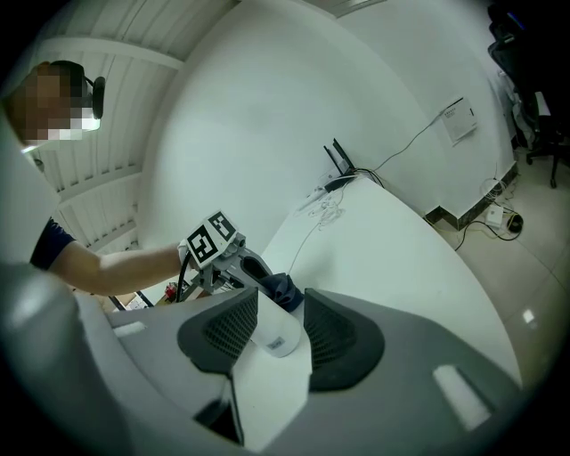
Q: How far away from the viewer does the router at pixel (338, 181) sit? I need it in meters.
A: I'd estimate 0.648 meters.
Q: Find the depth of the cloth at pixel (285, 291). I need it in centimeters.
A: 21.9 centimeters or so.
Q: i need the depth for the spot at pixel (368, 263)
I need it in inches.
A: About 7.9 inches from the camera.
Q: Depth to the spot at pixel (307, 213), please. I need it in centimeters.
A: About 71.2 centimeters.
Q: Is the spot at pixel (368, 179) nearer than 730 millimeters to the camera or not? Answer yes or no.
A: yes
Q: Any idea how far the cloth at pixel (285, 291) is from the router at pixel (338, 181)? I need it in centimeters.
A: Close to 61.4 centimeters.
